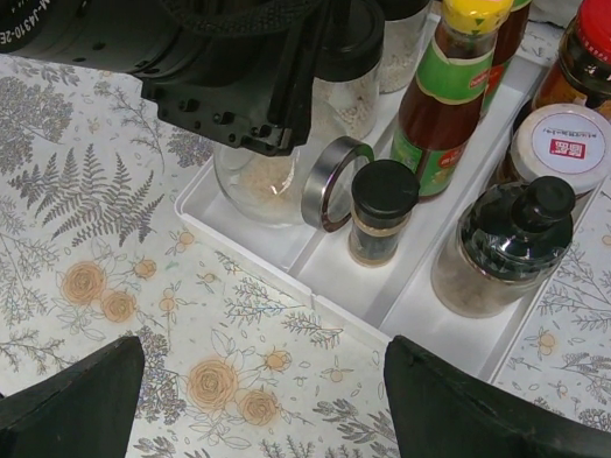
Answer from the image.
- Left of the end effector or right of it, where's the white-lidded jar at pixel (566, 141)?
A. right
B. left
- A
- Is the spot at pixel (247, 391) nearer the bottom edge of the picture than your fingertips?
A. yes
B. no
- A
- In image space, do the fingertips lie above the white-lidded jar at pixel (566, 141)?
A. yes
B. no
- B
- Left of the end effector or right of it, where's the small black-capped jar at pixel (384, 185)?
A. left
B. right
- B
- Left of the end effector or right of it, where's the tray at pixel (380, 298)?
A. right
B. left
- A
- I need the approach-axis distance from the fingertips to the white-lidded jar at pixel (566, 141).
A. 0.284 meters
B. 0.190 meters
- B
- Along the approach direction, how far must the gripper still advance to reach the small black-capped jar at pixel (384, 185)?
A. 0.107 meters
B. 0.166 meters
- B
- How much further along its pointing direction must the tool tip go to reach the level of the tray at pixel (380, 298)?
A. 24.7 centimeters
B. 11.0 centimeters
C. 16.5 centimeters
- C
